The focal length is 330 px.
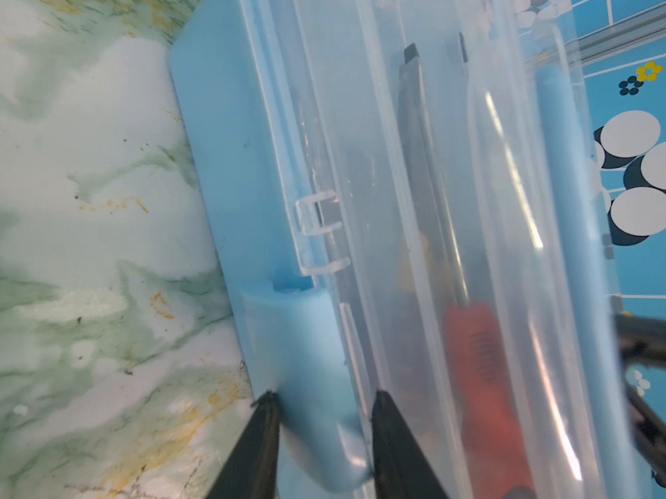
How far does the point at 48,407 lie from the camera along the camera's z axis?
0.357 feet

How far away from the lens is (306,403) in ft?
0.29

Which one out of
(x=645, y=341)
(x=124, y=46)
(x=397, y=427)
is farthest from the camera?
(x=124, y=46)

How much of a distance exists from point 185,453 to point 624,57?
32.78 inches

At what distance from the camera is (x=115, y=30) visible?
123mm

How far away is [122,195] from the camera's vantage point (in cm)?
12.4

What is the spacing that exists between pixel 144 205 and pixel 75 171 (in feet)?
0.08

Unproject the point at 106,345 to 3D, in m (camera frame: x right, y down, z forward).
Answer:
(-0.082, 0.032, 0.120)

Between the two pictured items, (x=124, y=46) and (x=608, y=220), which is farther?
(x=608, y=220)

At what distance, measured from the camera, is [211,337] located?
0.15m

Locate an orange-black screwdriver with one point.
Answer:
[480, 380]

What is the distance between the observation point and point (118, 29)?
0.12 m

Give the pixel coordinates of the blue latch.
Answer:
(300,380)

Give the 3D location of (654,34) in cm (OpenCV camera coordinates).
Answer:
(54.3, -34.1, 54.4)

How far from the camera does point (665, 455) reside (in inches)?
4.15

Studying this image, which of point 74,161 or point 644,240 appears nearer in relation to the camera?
point 74,161

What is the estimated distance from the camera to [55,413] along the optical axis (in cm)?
11.0

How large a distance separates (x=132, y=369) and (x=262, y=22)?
121mm

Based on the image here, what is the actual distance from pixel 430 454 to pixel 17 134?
0.17 m
